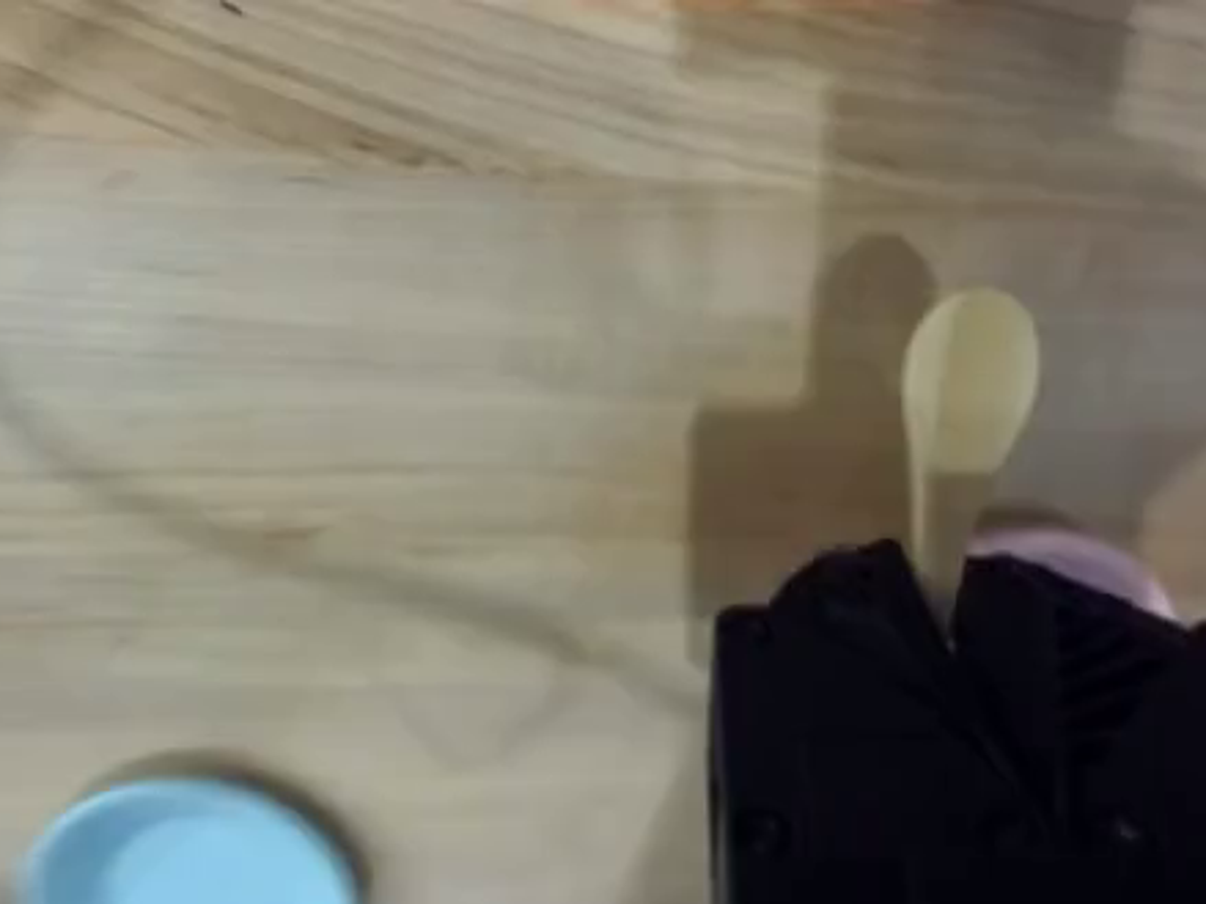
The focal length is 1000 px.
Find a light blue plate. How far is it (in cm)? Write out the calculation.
Pixel: (188, 880)
Endpoints: (15, 884), (353, 884)
Span in pixels = 353 - 15 = 338 px
True span ≈ 8.1 cm
Depth = focal length × true span / span in pixels = 1000 × 8.1 / 338 = 24.0 cm
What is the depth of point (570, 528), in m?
0.23
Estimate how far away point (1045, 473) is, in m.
0.23
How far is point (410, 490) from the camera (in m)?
0.23
